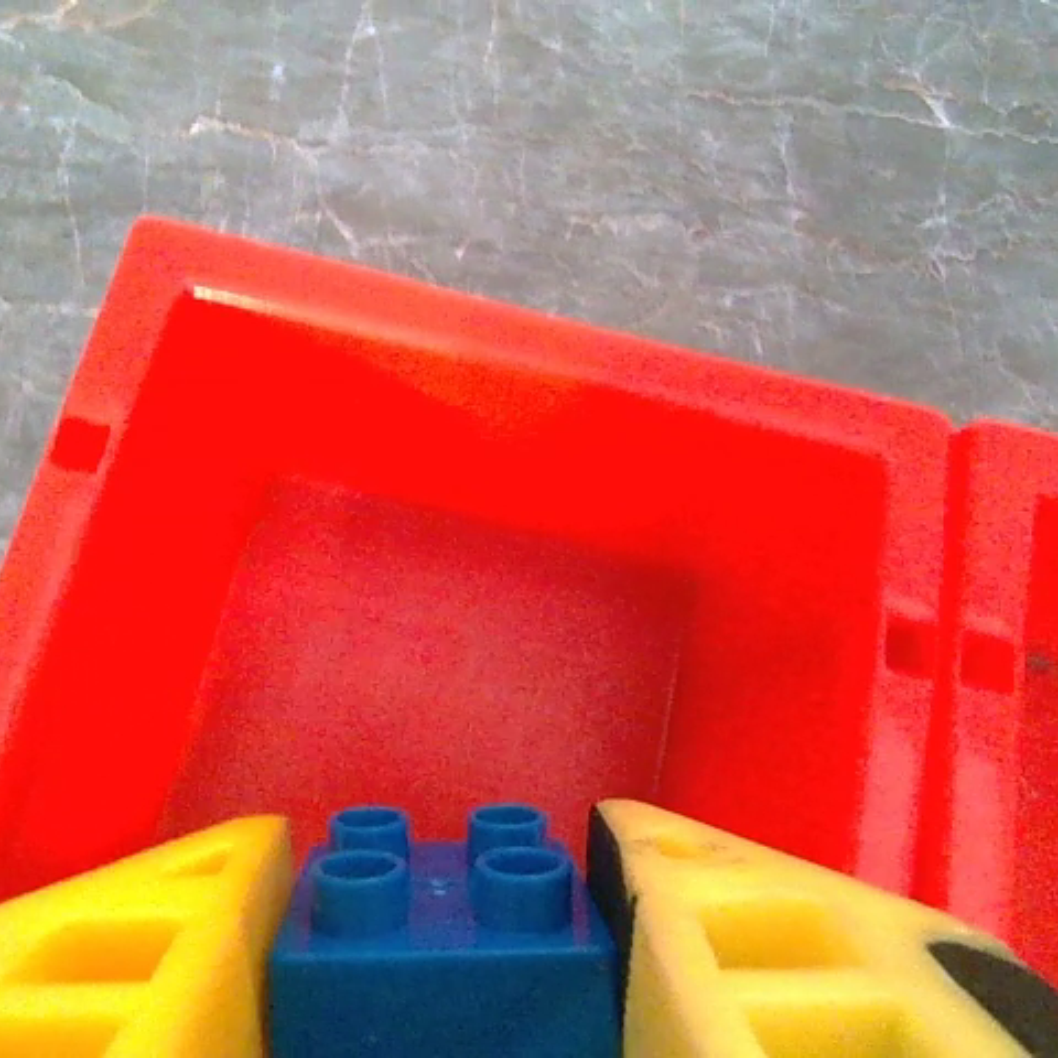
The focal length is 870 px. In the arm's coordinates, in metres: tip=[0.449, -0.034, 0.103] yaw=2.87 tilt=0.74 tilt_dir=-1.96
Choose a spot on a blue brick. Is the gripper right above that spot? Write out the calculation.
Blue brick: at (437, 959)
Spot straight below the gripper: (449, 851)
Gap right in the picture ≈ -0.003 m
Gap up in the picture ≈ -0.008 m
Picture right, in the arm's axes = (cos(yaw), sin(yaw)) = (cos(2.87), sin(2.87)) = (-0.963, 0.268)
Picture up, in the arm's axes = (-sin(yaw), cos(yaw)) = (-0.268, -0.963)
Move = gap right × picture right + gap up × picture up = -0.003 × (-0.963, 0.268) + (-0.008) × (-0.268, -0.963) = (0.005, 0.007) m
Target = tip + move = (0.449, -0.034) + (0.005, 0.007) = (0.454, -0.027) m
Length of the move = √(0.005² + 0.007²) = 0.009 m
Lined up (within 0.02 m)? 0.009 < 0.02, so yes
